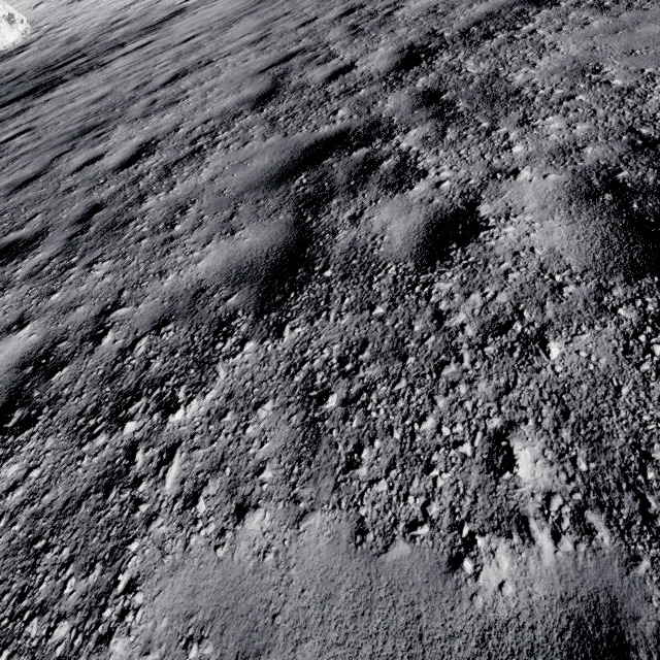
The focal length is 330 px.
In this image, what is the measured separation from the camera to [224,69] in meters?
6.73

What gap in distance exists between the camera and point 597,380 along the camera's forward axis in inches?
56.6

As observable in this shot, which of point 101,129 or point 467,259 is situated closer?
point 467,259

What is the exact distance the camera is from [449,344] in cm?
171

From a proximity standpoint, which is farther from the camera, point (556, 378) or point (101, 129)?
point (101, 129)

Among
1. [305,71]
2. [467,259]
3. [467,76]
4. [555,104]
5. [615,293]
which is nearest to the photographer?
[615,293]

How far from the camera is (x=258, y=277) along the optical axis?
8.00ft

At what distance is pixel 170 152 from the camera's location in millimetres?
4594

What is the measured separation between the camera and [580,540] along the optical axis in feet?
3.74

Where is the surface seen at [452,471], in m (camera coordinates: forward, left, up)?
(1.36, -0.50, -0.58)

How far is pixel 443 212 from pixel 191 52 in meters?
10.2

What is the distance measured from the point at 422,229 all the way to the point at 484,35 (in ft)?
13.0

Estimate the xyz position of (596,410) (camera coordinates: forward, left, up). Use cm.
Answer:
(137, -110, -34)

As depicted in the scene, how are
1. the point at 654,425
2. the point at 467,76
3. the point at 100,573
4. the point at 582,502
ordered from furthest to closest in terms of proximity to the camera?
1. the point at 467,76
2. the point at 100,573
3. the point at 654,425
4. the point at 582,502

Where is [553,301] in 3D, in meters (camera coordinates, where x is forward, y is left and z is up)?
(1.72, -1.16, 0.15)

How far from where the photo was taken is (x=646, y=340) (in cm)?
149

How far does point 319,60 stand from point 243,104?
158 centimetres

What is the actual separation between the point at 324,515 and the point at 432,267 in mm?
1507

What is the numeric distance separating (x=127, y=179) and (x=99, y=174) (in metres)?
0.82

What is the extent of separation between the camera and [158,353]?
7.26 feet

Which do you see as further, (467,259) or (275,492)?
(467,259)

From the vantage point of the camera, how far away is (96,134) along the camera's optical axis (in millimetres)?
6117

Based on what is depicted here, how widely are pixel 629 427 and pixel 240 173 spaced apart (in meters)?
3.79
